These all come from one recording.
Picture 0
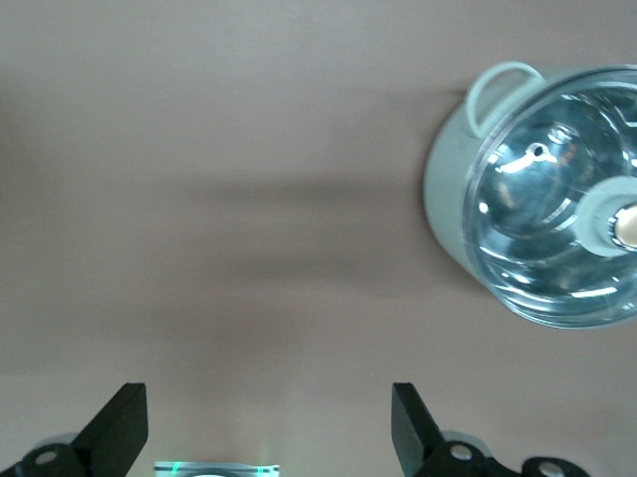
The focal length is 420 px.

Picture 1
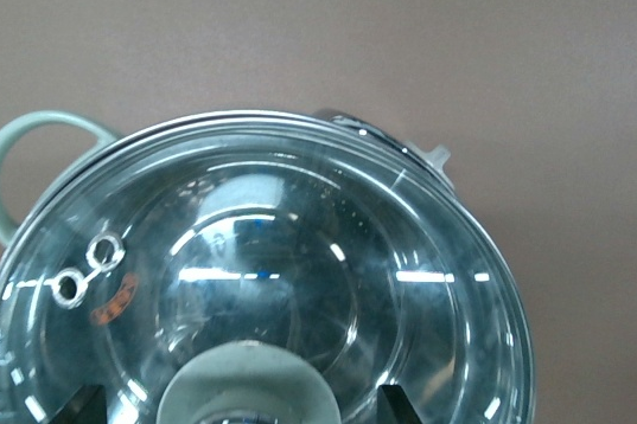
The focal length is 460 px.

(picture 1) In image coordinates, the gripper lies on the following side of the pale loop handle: right.
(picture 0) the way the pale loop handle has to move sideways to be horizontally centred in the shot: left.
